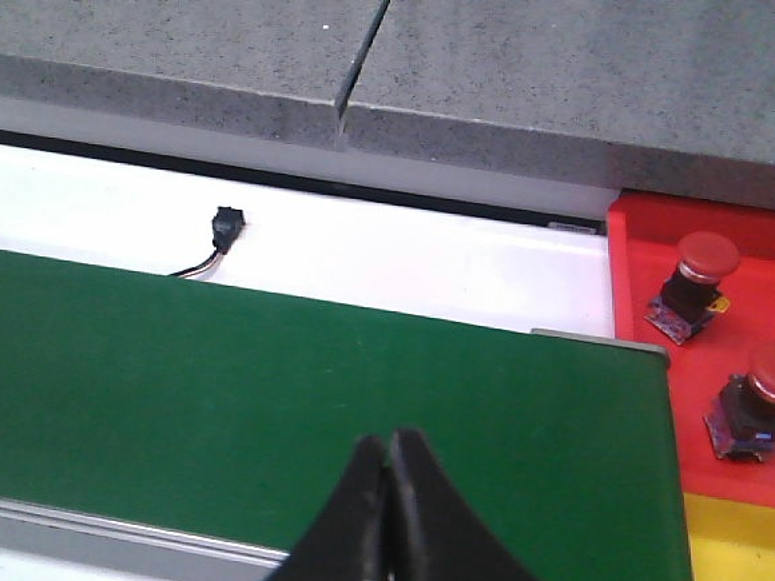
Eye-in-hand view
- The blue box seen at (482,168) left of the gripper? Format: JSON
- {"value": null}
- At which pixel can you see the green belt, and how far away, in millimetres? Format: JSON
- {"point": [294, 401], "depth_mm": 346}
